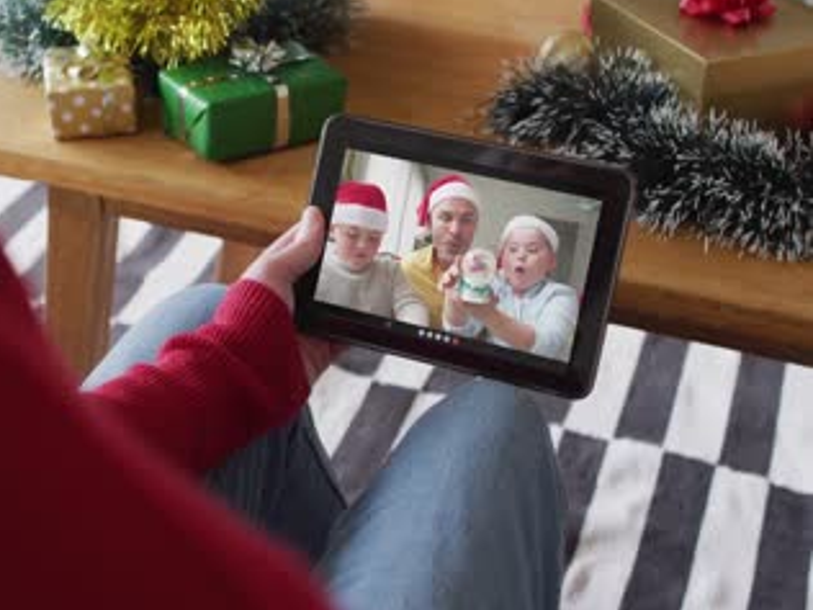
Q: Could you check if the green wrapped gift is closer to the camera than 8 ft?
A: yes
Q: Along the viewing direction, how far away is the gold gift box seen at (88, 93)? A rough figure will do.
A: roughly 7 ft
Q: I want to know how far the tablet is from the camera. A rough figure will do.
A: roughly 6 ft
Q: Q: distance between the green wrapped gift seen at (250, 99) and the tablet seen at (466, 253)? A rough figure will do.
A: roughly 1 ft
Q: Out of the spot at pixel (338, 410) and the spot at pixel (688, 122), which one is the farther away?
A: the spot at pixel (338, 410)
